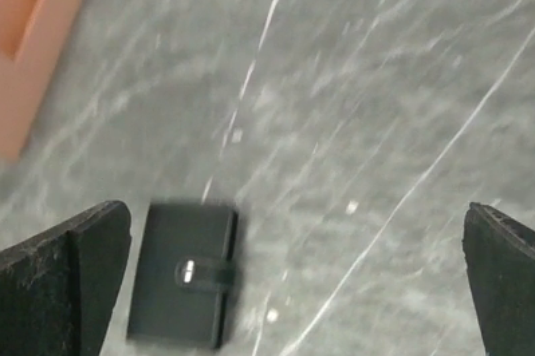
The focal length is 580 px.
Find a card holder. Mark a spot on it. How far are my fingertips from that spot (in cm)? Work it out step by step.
Where the fingertips would meet: pixel (294, 217), depth ≈ 14.9 cm
Card holder: pixel (187, 267), depth ≈ 41.2 cm
Forward = object depth - fingertip depth = 41.2 - 14.9 = 26.3 cm
Right of the fingertips ≈ -8.7 cm
Down from the fingertips ≈ 6.8 cm
Distance = sqrt(forward^2 + right^2 + down^2) = sqrt(26.3^2 + (-8.7)^2 + 6.8^2) = 28.5 cm
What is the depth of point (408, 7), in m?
0.454
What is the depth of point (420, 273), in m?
0.389
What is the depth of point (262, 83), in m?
0.472
